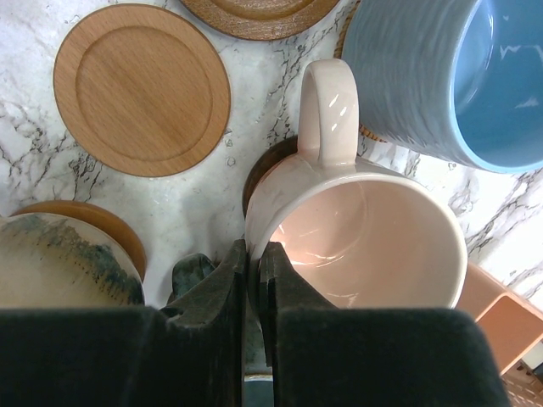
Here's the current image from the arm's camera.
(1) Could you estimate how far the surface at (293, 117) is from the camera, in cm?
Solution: about 20.8 cm
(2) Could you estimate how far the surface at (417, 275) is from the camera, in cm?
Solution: about 15.6 cm
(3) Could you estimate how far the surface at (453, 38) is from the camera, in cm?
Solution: about 11.6 cm
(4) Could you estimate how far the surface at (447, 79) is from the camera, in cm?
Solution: about 12.1 cm
